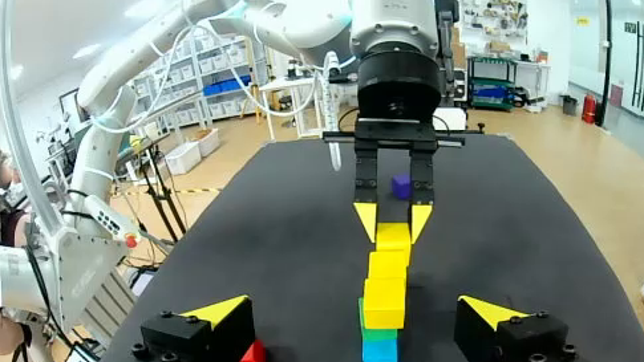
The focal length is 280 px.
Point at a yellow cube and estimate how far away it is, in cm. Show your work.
Pixel: (384, 308)
Opposite edges: (364, 302), (404, 302)
Span in pixels = 404 - 364 = 40 px
True span: about 2.9 cm
Distance = focal length * true span / span in pixels = 280 * 2.9 / 40 = 20.3 cm
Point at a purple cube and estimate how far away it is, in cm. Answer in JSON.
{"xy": [401, 186], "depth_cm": 45.3}
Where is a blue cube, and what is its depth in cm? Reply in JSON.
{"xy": [377, 352], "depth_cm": 22.0}
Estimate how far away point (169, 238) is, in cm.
165.2
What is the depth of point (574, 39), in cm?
315.9
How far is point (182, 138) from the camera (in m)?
3.041
